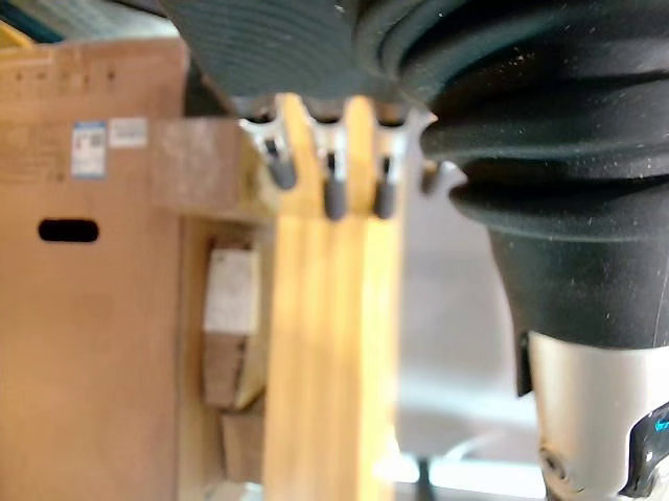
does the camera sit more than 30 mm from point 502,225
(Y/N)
Y

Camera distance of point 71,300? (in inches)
13.8 in

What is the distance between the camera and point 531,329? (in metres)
0.086 m

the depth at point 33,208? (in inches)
13.9 in

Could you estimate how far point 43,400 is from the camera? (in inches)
14.2 in

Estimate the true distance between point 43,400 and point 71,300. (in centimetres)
12.6 cm

